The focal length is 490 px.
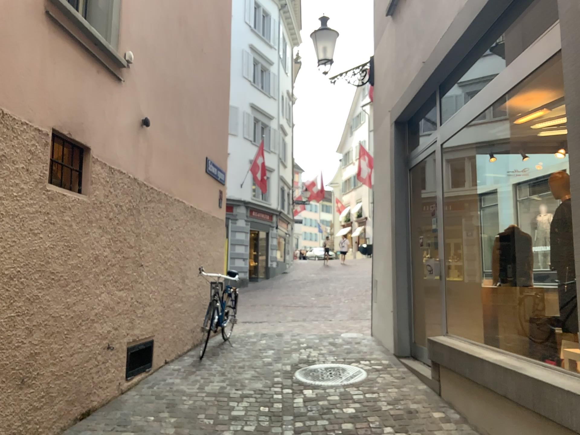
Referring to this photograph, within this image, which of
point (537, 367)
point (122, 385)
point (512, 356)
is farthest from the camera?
point (122, 385)

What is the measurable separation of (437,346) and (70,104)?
10.9 ft

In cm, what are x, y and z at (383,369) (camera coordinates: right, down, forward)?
(97, 150, 487)

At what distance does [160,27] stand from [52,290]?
294cm

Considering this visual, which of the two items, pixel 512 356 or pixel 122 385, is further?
pixel 122 385

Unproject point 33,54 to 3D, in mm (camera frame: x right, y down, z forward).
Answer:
(-1525, -991, 2975)

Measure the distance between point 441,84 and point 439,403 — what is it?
2.66m

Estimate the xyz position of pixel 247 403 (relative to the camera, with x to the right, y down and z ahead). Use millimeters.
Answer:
(-305, 1474, 3896)

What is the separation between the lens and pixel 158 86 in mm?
4918

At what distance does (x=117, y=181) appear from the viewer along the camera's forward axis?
4.09 metres

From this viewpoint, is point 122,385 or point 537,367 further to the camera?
point 122,385

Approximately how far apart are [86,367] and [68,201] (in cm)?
122

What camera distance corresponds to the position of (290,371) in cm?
486

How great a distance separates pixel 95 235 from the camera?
3693mm

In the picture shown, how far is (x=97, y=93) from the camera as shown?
3758 millimetres

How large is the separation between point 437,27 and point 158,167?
9.58 feet

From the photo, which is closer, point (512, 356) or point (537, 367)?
point (537, 367)

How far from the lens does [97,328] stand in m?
3.73

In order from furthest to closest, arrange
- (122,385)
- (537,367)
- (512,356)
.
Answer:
(122,385) → (512,356) → (537,367)

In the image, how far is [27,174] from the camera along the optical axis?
2896 mm

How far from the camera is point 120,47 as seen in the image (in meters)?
4.16

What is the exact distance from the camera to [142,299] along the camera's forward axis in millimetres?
4570

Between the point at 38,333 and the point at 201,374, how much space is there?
201 centimetres
